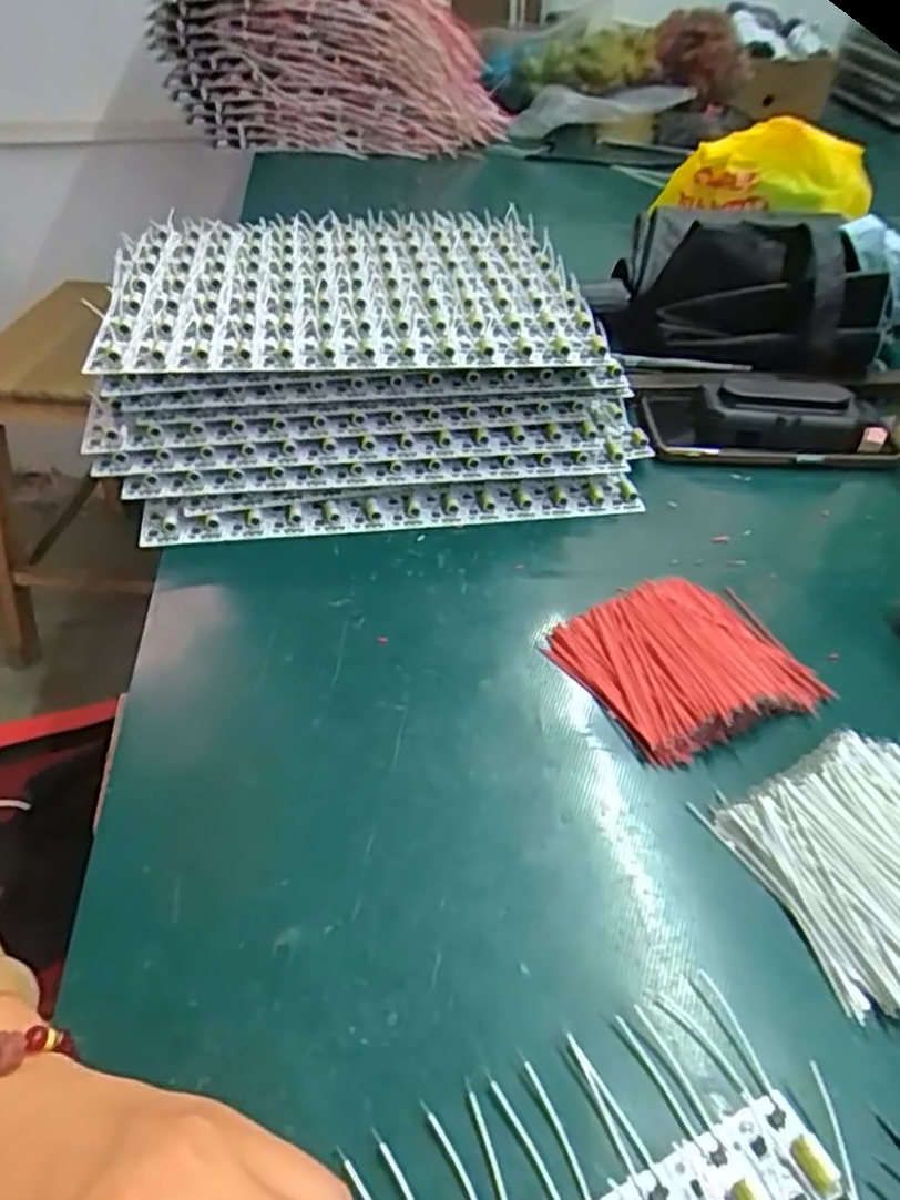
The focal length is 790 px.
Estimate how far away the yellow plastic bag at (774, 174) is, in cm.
75.5
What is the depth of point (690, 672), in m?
0.362
